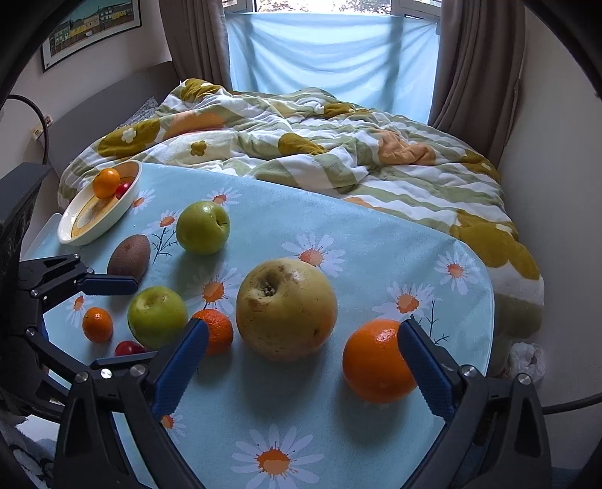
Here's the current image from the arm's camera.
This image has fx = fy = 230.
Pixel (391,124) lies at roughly 79.1 cm from the camera.
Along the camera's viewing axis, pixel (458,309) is 17.9 cm out.
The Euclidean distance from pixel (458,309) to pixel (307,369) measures 15.0 cm.
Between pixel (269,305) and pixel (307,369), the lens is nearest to pixel (269,305).
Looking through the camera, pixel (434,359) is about 7.5 cm away.
